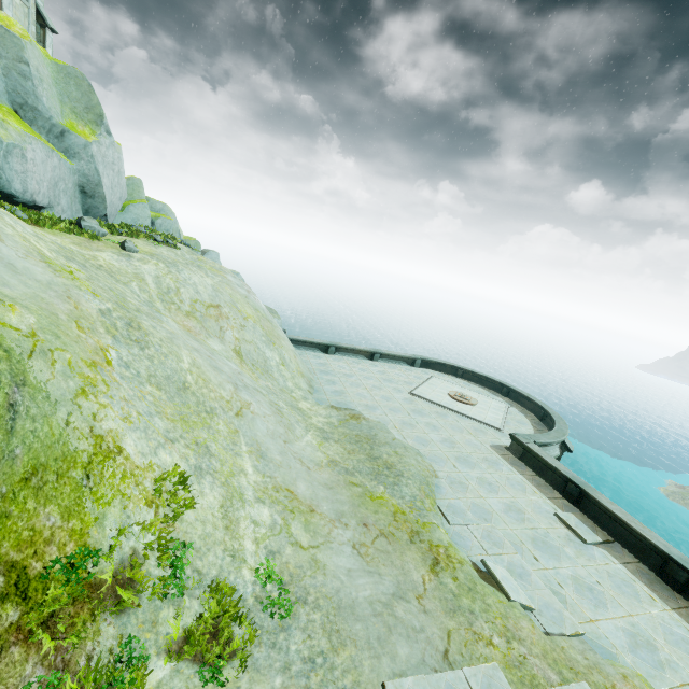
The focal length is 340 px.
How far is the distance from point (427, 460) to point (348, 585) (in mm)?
7661

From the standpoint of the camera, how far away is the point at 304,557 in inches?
308

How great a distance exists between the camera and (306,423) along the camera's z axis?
13.6m

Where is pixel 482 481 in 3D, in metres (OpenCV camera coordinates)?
(5.61, 5.57, 13.98)

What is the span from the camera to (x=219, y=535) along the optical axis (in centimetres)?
708

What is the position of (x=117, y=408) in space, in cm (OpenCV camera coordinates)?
(-434, 123, 659)

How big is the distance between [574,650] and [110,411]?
10.8 m

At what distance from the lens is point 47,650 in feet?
15.2

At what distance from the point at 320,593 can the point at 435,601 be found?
2638mm

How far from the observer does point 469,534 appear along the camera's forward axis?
1068cm

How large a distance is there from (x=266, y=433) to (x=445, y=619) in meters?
6.57

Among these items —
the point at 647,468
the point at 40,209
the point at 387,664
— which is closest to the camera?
the point at 387,664

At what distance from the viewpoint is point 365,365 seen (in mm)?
25469

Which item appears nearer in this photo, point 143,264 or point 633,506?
point 143,264

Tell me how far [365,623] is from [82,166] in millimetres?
20911

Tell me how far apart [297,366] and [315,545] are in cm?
1145

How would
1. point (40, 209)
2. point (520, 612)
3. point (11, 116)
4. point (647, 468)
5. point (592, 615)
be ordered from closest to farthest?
point (520, 612) < point (592, 615) < point (11, 116) < point (40, 209) < point (647, 468)

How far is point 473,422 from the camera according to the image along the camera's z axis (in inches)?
779

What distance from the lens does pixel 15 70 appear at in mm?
13953

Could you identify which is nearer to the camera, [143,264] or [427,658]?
[427,658]

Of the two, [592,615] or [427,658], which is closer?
[427,658]

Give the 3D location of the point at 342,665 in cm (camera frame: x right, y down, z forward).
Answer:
(-3, 558, 598)

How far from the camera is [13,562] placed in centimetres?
477
